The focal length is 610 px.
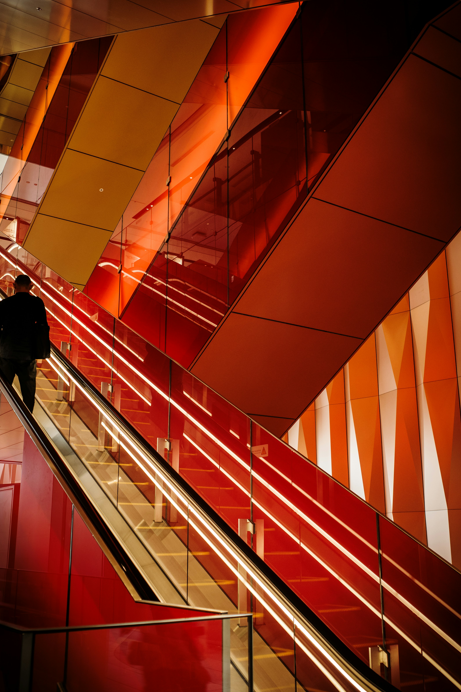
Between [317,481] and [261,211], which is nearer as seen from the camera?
[317,481]

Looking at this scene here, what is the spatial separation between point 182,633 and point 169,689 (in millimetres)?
227

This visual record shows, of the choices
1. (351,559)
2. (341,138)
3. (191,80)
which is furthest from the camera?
(191,80)

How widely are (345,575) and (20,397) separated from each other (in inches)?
139

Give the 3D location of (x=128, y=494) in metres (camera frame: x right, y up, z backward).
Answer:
(-0.90, -1.31, -5.31)

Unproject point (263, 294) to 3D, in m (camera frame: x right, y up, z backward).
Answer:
(0.37, 0.58, -6.93)

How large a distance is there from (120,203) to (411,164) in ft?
20.1

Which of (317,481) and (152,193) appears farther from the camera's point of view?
(152,193)

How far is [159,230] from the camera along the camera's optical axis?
10.0m

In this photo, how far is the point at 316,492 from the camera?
4809 millimetres

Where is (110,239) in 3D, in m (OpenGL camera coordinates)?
(-2.23, 1.99, -11.35)

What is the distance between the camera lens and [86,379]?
6.68 metres

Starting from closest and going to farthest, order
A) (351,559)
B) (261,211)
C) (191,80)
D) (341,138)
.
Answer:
1. (351,559)
2. (341,138)
3. (261,211)
4. (191,80)

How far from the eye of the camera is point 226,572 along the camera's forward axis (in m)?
4.52

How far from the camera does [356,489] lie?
33.6 feet

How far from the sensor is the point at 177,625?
8.79 ft

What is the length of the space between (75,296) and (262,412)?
3.13m

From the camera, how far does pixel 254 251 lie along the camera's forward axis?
693cm

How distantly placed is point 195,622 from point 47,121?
1099cm

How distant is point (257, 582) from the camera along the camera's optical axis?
166 inches

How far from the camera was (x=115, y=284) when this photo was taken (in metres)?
11.2

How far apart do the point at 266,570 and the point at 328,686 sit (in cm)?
81

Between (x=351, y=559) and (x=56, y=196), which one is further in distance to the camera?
(x=56, y=196)
